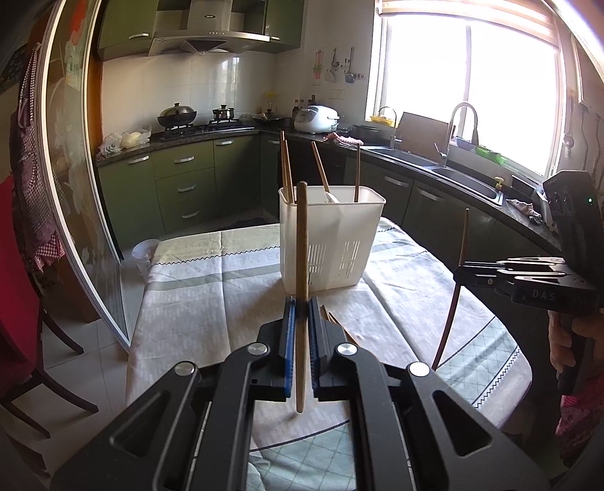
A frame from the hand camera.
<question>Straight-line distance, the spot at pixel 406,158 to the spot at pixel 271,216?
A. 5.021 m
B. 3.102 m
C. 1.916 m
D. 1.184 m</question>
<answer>D</answer>
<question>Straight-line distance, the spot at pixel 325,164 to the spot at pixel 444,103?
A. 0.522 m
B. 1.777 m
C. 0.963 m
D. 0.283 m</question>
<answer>C</answer>
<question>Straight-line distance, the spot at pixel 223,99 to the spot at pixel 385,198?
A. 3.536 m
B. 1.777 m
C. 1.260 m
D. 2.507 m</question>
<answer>B</answer>
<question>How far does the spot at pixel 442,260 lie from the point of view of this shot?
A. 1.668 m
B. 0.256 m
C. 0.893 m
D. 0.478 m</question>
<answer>C</answer>
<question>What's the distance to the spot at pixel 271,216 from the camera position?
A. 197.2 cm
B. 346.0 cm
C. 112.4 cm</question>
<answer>A</answer>
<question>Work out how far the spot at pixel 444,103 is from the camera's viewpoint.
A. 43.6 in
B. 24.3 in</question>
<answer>A</answer>
